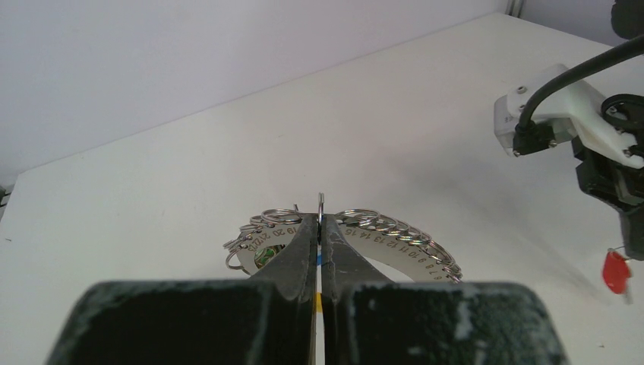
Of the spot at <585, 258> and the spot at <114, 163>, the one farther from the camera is the spot at <114, 163>.
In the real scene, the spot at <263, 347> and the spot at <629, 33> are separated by one hundred ninety-two millimetres, point to point.
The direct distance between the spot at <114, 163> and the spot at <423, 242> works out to five hundred seventy-eight millimetres.
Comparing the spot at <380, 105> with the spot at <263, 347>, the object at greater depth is the spot at <380, 105>.
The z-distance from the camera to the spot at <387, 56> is seven hundred thirteen millimetres.
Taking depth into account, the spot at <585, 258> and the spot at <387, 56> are five hundred thirty-seven millimetres apart.
